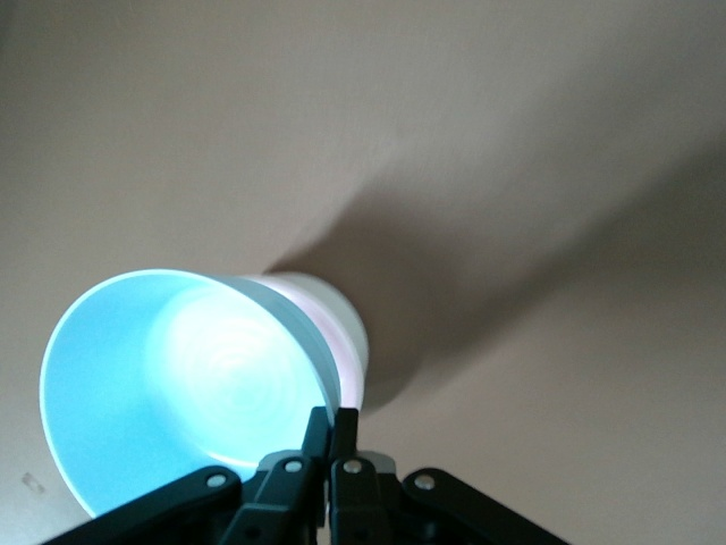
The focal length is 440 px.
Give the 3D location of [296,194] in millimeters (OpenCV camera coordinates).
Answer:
(-44, -51, 281)

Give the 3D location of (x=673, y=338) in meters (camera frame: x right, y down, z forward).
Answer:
(0.165, 0.035, 0.234)

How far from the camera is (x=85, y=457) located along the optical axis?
0.563 ft

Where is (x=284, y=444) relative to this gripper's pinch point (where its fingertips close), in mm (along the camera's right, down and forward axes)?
(-28, 20, 41)

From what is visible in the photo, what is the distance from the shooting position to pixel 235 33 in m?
0.263

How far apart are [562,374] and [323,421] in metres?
0.173

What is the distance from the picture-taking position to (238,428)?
0.680 feet

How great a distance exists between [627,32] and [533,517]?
11.39 inches

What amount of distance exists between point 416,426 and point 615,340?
0.137 m

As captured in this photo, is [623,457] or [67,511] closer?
[623,457]

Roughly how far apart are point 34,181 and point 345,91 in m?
0.267

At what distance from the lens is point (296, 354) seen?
19.6cm

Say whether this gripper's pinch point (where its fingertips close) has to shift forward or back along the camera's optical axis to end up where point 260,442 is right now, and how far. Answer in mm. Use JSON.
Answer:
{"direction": "forward", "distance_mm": 43}

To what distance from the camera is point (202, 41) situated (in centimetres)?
27.2

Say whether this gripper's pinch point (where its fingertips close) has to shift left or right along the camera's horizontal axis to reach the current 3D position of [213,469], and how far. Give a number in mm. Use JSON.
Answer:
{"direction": "left", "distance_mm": 29}

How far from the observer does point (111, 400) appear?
0.186m

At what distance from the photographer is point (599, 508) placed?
27.4 centimetres

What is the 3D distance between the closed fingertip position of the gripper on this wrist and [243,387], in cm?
6.2

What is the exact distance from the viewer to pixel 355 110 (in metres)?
0.254

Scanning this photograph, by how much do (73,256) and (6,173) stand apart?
84mm

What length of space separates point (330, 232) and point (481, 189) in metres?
0.096

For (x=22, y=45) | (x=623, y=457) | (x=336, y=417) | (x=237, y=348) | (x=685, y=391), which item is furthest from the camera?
(x=22, y=45)

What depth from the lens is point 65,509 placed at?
0.432m

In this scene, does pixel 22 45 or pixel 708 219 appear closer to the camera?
pixel 708 219

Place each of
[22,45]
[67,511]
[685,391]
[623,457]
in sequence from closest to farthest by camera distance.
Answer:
[685,391] → [623,457] → [22,45] → [67,511]

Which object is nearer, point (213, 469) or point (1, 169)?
point (213, 469)

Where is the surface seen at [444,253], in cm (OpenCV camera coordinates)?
(4.6, -1.2, 26.1)
